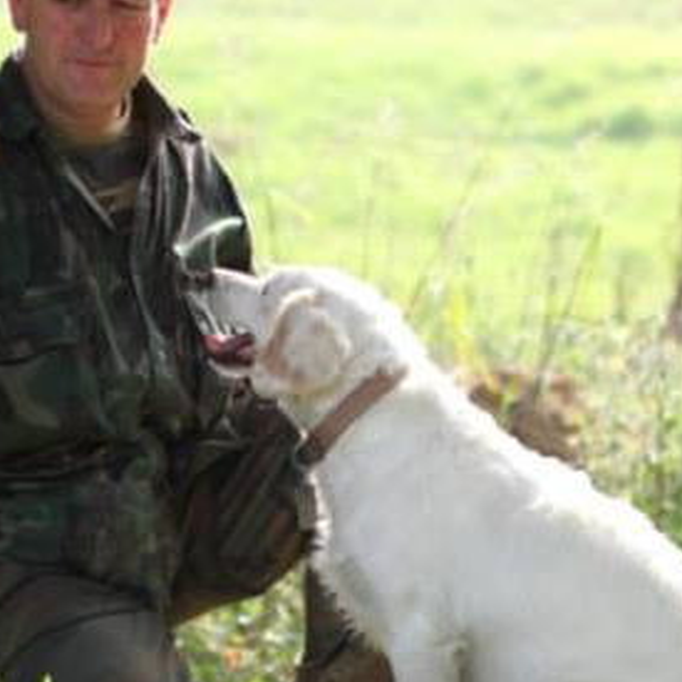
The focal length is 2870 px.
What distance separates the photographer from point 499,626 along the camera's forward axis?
6091 mm

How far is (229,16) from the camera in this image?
2947 cm

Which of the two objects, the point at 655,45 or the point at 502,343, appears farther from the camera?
the point at 655,45

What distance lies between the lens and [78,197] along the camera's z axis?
619cm

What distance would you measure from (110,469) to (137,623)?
1.12 ft

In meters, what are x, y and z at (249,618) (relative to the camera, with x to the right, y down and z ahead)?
(-0.26, 0.80, 8.28)

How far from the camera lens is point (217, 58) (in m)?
25.6

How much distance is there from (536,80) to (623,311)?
43.7ft

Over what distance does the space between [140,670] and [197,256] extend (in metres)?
0.95

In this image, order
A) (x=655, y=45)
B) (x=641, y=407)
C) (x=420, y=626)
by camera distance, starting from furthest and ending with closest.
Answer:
1. (x=655, y=45)
2. (x=641, y=407)
3. (x=420, y=626)

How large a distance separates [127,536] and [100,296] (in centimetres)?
54

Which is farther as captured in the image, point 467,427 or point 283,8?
point 283,8

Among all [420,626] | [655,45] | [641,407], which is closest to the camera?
[420,626]

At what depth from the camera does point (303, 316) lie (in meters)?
6.17

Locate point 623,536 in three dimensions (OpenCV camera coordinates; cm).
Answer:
(58, 40, 598)

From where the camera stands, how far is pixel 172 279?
250 inches

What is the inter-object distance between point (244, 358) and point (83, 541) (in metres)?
0.53

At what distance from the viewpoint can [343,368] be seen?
6.23 m

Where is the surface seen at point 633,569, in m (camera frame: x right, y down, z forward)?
(0.60, 0.47, 5.94)

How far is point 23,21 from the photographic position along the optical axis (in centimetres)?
626

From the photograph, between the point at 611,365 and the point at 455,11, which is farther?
the point at 455,11

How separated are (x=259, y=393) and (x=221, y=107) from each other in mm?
17075

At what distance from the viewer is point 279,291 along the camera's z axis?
6.25m
